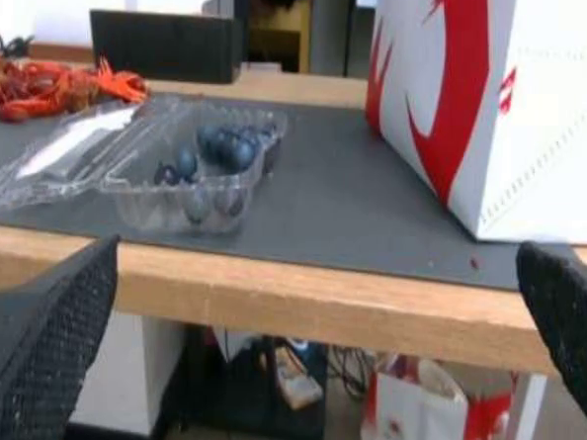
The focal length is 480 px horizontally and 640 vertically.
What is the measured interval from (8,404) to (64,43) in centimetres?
96.1

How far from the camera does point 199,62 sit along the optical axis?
763 millimetres

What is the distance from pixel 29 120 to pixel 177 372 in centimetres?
91.0

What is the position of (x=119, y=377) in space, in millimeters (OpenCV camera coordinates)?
(-429, 291, 1148)

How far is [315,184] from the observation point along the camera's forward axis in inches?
16.14

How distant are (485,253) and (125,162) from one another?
0.25 metres

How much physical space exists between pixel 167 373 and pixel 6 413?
1.28m

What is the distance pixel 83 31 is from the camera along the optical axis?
2.909ft

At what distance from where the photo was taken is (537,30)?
0.30 m

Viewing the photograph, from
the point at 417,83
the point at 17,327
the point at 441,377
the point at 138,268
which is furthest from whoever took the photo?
the point at 441,377

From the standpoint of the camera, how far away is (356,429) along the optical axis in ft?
4.31

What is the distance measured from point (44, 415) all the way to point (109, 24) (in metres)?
0.76

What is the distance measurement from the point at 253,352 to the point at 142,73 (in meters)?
0.80

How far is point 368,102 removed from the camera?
567 millimetres

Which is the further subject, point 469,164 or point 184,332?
point 184,332

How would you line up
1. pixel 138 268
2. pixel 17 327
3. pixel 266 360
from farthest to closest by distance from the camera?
pixel 266 360 → pixel 138 268 → pixel 17 327

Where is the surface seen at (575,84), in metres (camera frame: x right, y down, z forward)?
(0.179, -0.064, 0.310)

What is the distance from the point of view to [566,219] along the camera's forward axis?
335 millimetres

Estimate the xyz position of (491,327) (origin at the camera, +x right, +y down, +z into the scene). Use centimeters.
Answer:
(10.7, 4.4, 26.1)

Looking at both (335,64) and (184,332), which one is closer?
(184,332)

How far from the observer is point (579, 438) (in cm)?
136.4

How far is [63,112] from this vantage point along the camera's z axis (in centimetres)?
55.5
